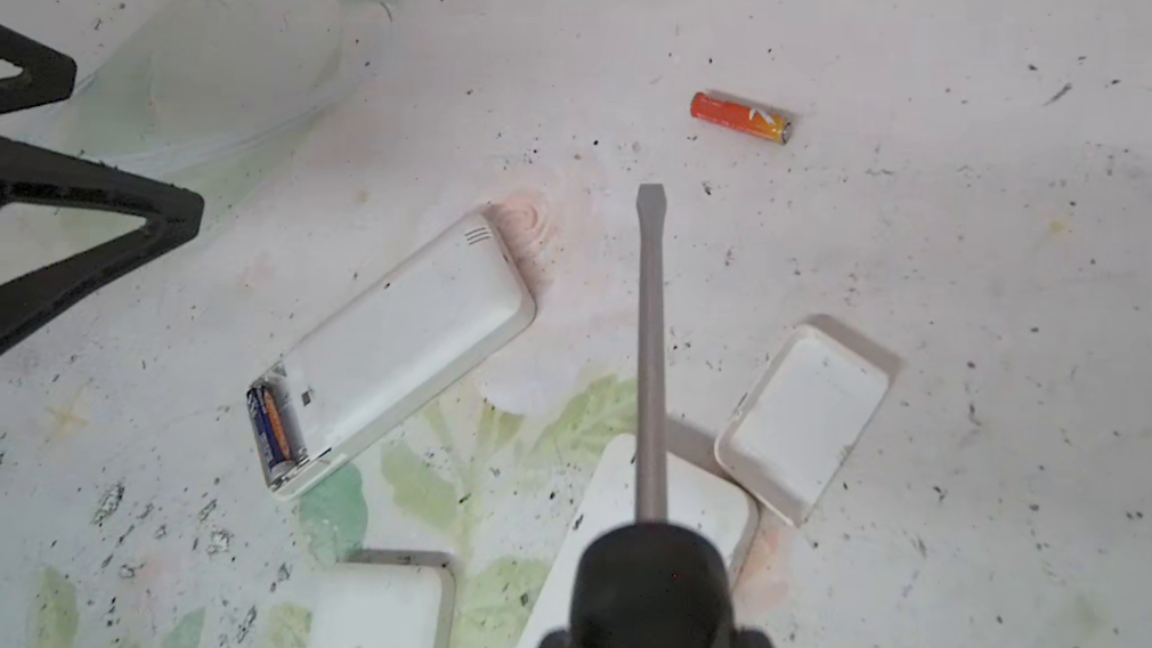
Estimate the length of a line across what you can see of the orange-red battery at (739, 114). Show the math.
True size: about 4.4 cm
Endpoints: (691, 100), (791, 129)
Size in pixels = sqrt((791 - 691)^2 + (129 - 100)^2) = 104 px
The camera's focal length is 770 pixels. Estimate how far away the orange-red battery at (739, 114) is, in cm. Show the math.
Depth = focal length * true size / size in pixels = 770 * 4.4 / 104 = 32.6 cm
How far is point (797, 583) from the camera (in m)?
0.243
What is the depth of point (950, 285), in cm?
26.5
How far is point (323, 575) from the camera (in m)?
0.298
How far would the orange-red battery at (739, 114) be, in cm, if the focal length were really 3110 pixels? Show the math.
Depth = focal length * true size / size in pixels = 3110 * 4.4 / 104 = 131.6 cm
